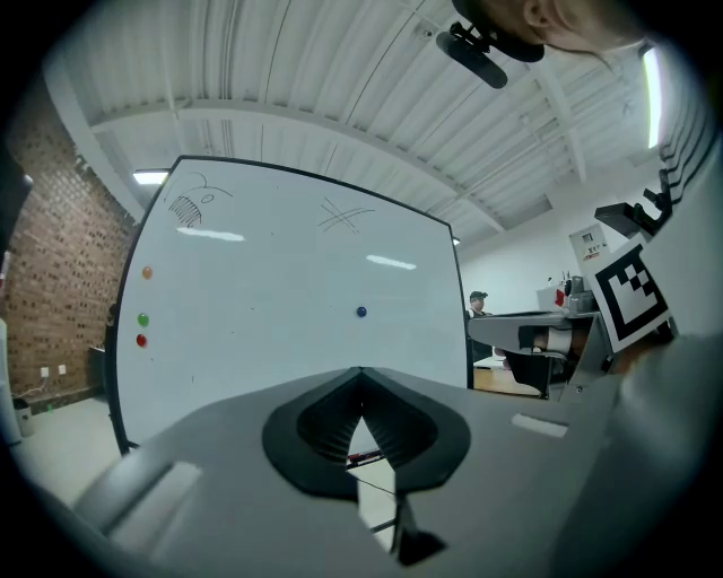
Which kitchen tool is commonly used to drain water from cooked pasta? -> A colander
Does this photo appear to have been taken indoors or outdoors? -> It was taken indoors, in a room with a white ceiling and bright lights.
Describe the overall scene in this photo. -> A wide fisheye view shows a large whiteboard with a few marker scribbles and some small colored round pieces on it. A dark gripper is in the foreground, with a ribbed white ceiling above and a brick wall to the left. On the right, a person in a cap is in the background, near a black-and-white square marker.
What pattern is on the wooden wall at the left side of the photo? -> The wall on the left is made of brick, not wood.
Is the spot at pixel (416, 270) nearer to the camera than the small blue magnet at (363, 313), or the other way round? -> Looks like the small blue magnet at (363, 313).
